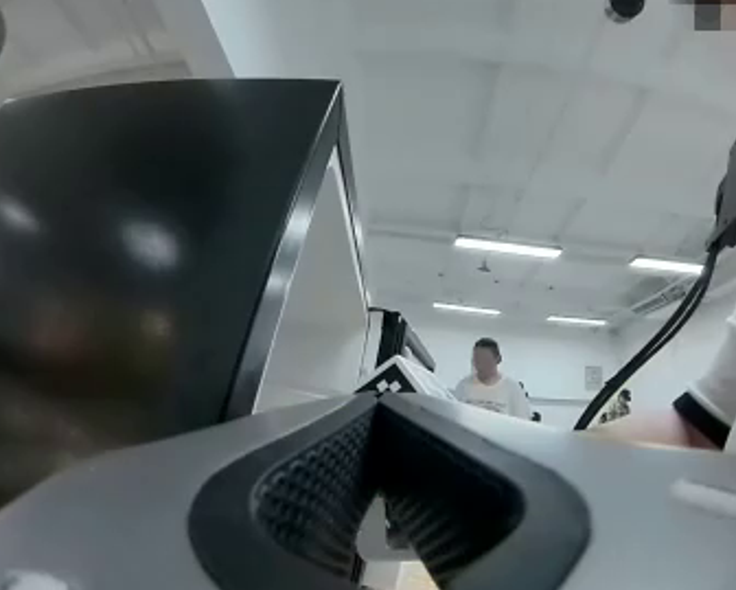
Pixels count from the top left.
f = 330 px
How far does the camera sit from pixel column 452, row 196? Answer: around 409 cm
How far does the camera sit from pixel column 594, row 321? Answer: around 611 cm
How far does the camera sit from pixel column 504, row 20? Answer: around 186 cm
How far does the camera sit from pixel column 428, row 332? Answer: around 690 cm
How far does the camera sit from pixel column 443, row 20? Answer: around 198 cm
